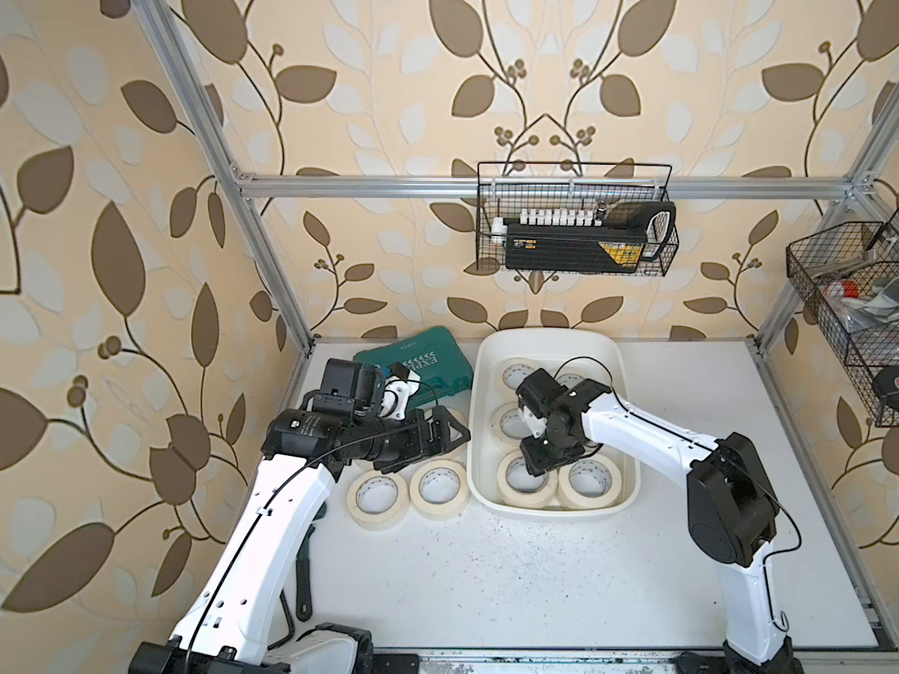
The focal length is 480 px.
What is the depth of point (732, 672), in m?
0.66
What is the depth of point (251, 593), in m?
0.41
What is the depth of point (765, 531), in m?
0.56
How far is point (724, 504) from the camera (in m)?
0.53
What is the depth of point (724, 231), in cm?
103.1
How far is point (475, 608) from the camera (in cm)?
83.3
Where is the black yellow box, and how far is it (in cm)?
(631, 236), 84.9 cm
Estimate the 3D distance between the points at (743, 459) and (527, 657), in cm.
49.2
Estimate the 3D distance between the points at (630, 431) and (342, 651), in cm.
48.0
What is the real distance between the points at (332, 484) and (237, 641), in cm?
16.0
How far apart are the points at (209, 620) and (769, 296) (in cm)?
124.2
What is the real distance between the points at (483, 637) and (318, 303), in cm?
85.1
